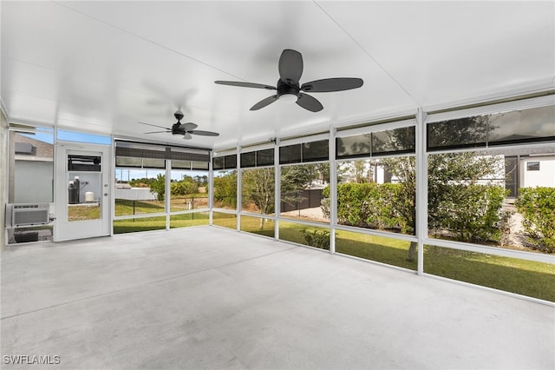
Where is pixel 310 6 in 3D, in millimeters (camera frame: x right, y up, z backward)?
(245, 1342, -1789)

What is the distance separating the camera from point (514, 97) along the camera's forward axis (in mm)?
3270

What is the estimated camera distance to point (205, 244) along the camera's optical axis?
18.7ft

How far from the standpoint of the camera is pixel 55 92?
11.8 ft

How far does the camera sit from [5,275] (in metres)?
3.60

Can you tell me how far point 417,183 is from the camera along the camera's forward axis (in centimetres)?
398

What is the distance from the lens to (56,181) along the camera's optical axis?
5.77 meters

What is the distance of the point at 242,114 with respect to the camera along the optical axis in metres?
4.62

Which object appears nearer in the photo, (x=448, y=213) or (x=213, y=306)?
(x=213, y=306)

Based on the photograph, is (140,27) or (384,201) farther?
(384,201)

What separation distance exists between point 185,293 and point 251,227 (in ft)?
22.9

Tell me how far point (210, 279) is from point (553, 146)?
4.88 metres

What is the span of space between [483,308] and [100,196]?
26.7 ft

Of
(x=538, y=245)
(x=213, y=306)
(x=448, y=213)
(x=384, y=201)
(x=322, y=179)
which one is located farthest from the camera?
(x=322, y=179)

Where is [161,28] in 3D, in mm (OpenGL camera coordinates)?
(-1016, 1374, -2086)

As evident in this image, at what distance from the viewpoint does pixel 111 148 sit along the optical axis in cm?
652

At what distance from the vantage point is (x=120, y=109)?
4352 mm

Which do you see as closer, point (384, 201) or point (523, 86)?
point (523, 86)

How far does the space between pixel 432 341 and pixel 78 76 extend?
16.3 feet

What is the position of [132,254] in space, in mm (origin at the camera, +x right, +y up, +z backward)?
(-2935, -1411, -4801)

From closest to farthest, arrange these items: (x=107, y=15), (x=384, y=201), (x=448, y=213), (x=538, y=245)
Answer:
(x=107, y=15) → (x=538, y=245) → (x=448, y=213) → (x=384, y=201)

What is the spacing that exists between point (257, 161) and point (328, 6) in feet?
17.4

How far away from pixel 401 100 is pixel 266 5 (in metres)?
2.84
